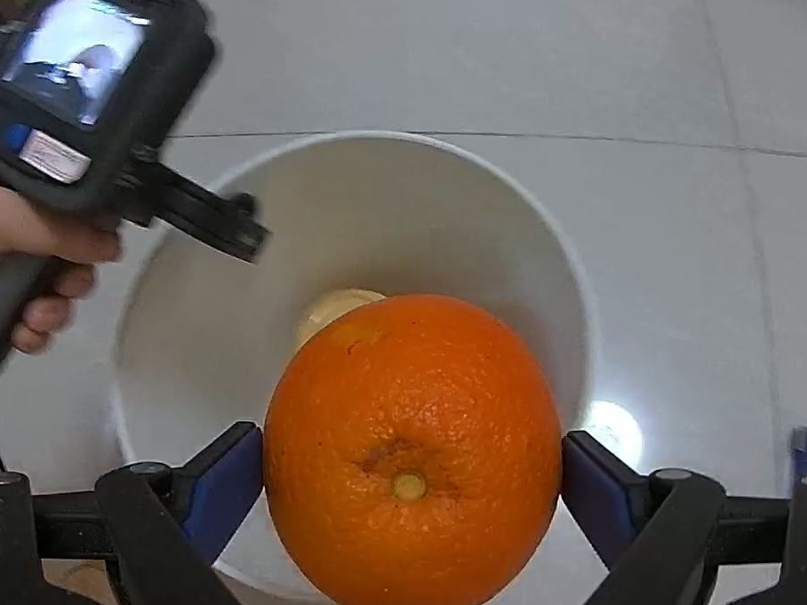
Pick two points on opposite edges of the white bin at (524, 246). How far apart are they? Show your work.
Real span: about 23.5 cm
Edges: (127, 310), (580, 269)
Span in pixels = sqrt((580 - 127)^2 + (310 - 269)^2) = 455 px
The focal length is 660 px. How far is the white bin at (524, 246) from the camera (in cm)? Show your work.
Distance from the camera = focal length * real span / span in pixels = 660 * 23.5 / 455 = 34.1 cm
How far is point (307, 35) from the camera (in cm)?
73.6
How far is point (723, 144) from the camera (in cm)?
64.6
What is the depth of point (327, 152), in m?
0.36
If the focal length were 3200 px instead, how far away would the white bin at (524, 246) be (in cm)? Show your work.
Distance from the camera = focal length * real span / span in pixels = 3200 * 23.5 / 455 = 165.3 cm
